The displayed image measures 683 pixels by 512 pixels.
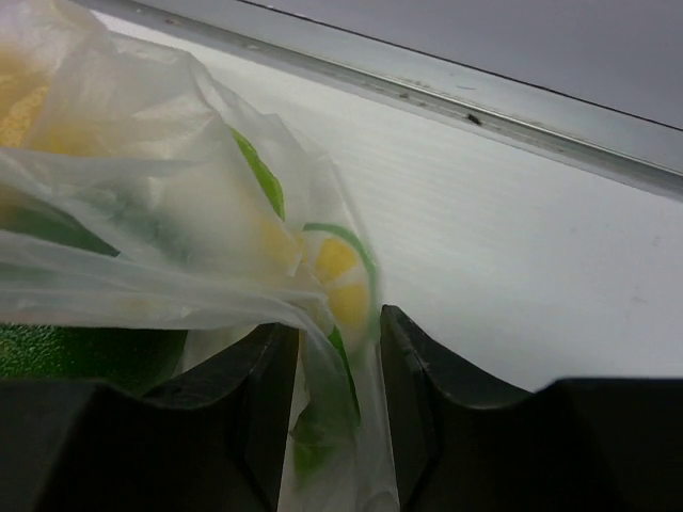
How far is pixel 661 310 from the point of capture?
0.134 metres

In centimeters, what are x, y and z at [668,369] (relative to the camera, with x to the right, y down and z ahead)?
(10.2, 3.6, 12.8)

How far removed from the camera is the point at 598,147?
0.512 ft

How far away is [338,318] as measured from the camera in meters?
0.148

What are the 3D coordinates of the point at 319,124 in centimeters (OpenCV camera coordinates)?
(-0.8, -5.6, 18.0)

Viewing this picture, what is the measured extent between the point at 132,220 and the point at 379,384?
0.107m

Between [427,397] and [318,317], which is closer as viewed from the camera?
[427,397]

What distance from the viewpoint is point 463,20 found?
0.173 m

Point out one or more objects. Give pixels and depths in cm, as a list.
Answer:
- plastic bag [161, 213]: 15.6 cm

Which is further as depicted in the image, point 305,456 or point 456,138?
point 456,138

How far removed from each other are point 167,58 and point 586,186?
0.612 ft

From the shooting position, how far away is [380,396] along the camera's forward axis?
0.140m

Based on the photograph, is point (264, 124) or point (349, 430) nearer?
point (349, 430)

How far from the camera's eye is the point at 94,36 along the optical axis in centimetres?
19.3

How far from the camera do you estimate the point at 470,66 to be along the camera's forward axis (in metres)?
0.178

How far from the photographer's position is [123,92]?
0.181 metres

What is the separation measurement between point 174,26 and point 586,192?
0.211 meters

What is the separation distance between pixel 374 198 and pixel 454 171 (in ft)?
0.107
